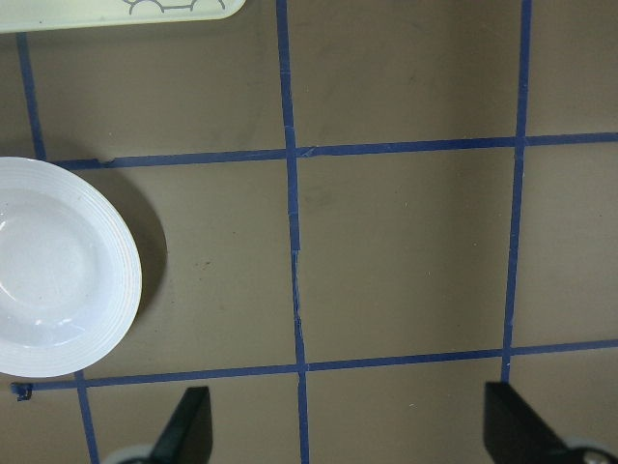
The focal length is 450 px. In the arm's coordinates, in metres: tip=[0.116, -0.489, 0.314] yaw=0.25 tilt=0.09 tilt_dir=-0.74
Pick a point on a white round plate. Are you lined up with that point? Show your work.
White round plate: pixel (70, 258)
Spot straight below the gripper: (308, 236)
Gap right in the image ≈ -0.246 m
Gap up in the image ≈ -0.016 m
Image right, in the arm's axes = (cos(yaw), sin(yaw)) = (cos(0.25), sin(0.25)) = (0.969, 0.247)
Image up, in the arm's axes = (-sin(yaw), cos(yaw)) = (-0.247, 0.969)
Move = gap right × image right + gap up × image up = -0.246 × (0.969, 0.247) + (-0.016) × (-0.247, 0.969) = (-0.234, -0.076) m
Goal = tip + move = (0.116, -0.489) + (-0.234, -0.076) = (-0.118, -0.565) m
Length of the move = √((-0.234)² + (-0.076)²) = 0.246 m
Lined up (within 0.02 m)? 0.246 ≥ 0.02, so no
